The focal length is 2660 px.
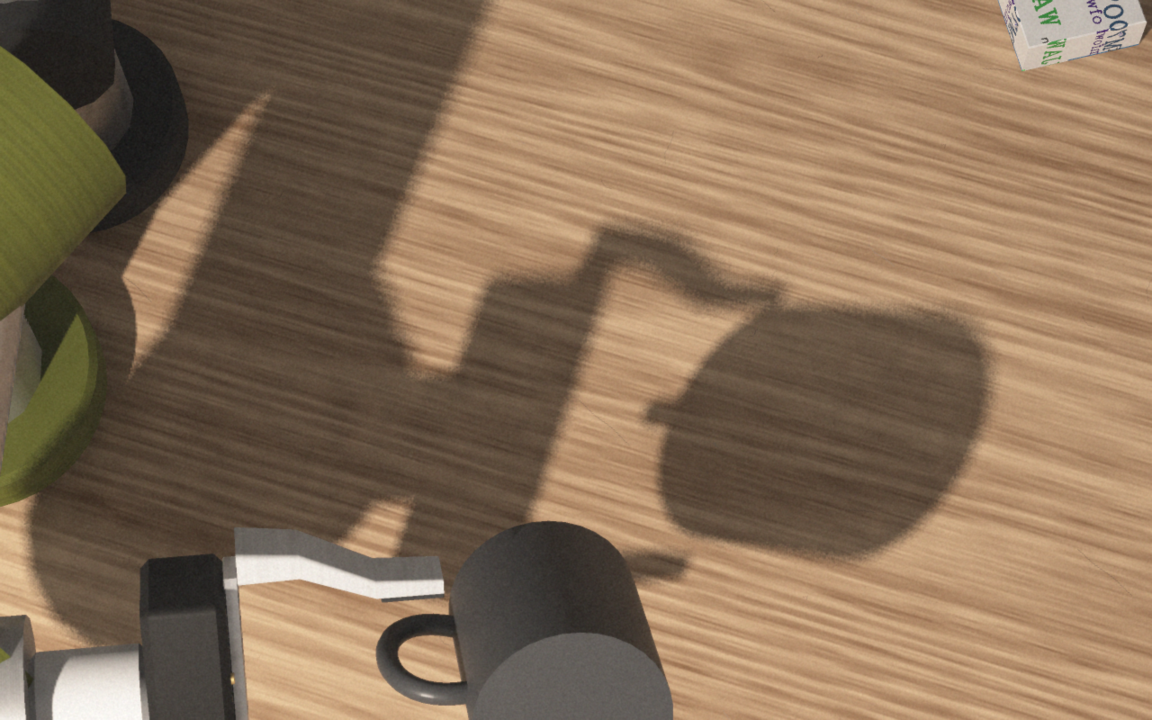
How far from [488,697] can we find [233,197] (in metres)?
0.450

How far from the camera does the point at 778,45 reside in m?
1.508

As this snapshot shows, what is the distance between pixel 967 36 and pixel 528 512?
1.227 feet

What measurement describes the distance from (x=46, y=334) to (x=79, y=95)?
5.56 inches

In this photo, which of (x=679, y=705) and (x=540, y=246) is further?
(x=540, y=246)

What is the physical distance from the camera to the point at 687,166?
1482mm

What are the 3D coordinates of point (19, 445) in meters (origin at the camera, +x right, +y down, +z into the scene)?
(-0.291, 0.044, 1.392)

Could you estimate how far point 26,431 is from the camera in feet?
4.575

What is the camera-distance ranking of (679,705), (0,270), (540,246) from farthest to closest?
(540,246) → (679,705) → (0,270)

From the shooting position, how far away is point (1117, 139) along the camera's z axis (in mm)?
1482

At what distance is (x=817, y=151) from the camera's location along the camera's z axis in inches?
58.40

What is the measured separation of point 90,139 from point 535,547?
0.897ft

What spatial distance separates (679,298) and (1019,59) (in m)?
0.240

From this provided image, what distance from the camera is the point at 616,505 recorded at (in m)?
1.410

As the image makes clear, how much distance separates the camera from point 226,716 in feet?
3.752

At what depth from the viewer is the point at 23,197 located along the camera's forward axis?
106.0cm

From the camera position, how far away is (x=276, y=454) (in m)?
1.424

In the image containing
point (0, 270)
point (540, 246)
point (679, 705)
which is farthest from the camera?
point (540, 246)

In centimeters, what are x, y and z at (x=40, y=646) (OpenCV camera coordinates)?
(-27.9, 14.9, 138.8)

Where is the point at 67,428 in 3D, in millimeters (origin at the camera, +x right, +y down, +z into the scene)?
(-266, 36, 1395)

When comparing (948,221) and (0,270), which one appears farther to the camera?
(948,221)

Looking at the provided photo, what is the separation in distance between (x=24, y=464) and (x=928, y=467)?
1.558 feet
